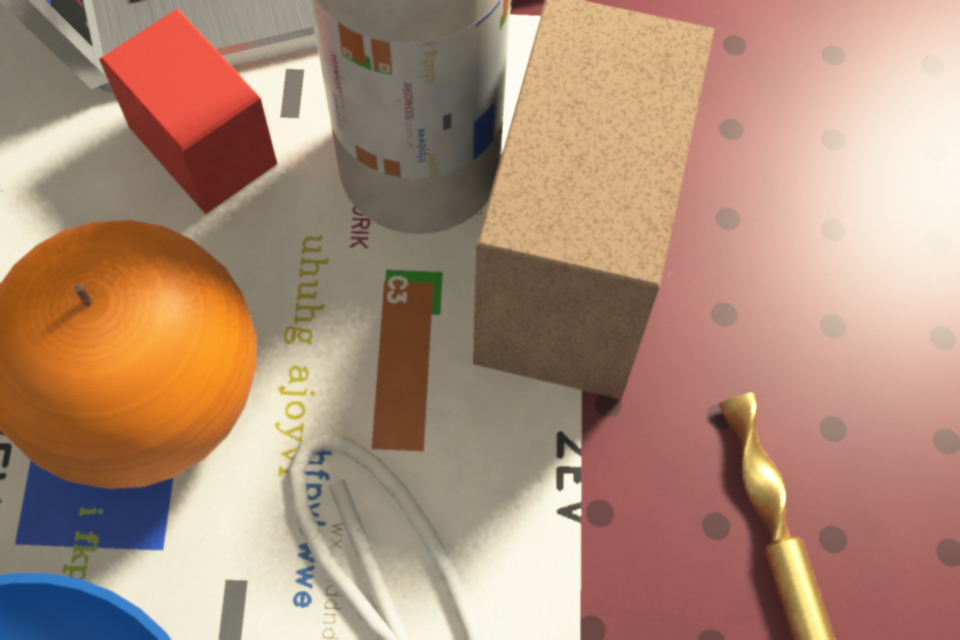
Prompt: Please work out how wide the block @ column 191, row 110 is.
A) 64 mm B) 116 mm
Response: A

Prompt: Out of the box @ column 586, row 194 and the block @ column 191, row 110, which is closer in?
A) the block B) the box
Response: B

